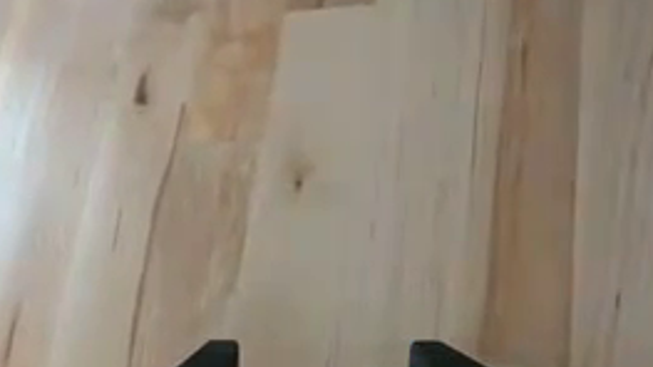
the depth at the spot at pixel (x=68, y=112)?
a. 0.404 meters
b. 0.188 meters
a.
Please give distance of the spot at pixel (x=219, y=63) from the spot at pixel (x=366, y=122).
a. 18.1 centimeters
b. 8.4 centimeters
b.
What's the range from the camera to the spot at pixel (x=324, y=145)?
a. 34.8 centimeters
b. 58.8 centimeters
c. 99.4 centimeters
a.
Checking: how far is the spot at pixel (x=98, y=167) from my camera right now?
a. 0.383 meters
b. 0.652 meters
a.
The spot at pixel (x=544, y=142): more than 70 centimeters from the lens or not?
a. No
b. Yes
a.
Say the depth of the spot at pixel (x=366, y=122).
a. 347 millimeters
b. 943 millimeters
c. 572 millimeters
a.
